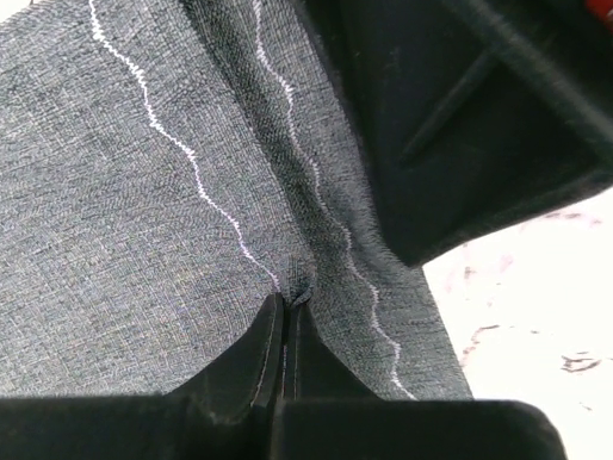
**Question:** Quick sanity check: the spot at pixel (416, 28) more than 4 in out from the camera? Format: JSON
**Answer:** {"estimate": false}

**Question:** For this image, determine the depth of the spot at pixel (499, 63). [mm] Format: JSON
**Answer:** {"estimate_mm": 75}

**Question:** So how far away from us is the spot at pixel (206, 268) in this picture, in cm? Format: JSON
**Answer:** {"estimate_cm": 15.7}

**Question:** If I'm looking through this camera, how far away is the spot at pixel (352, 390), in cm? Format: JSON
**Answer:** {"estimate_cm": 7.9}

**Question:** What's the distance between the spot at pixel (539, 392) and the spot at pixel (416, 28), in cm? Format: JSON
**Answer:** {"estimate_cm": 14.3}

